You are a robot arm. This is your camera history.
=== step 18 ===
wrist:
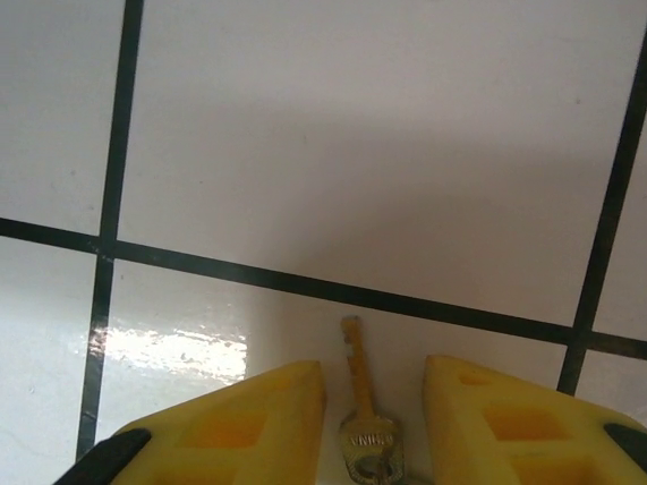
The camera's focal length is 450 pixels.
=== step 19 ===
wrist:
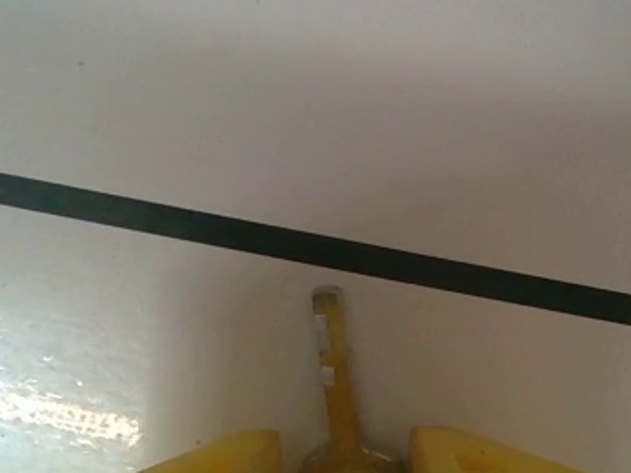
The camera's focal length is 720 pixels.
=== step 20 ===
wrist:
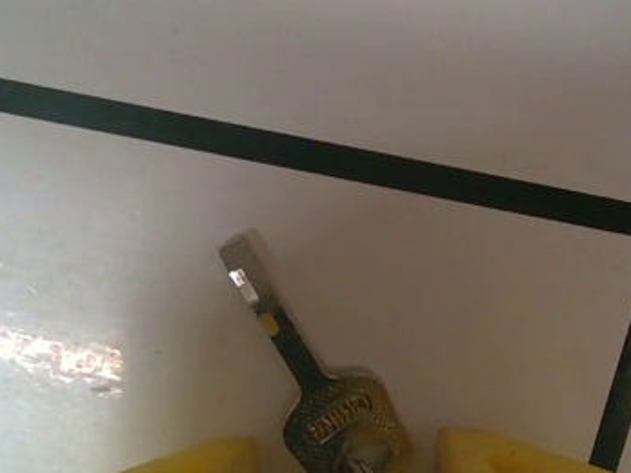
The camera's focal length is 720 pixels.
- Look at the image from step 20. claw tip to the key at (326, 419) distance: 0.008 meters
